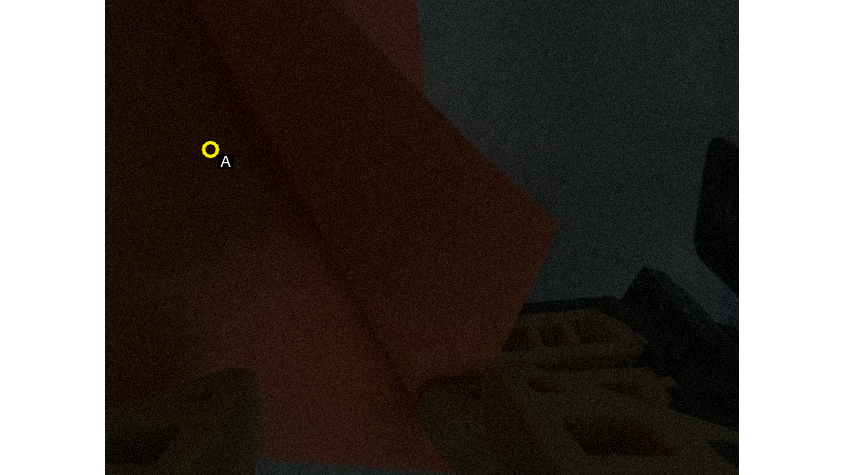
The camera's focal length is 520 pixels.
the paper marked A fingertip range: 53mm
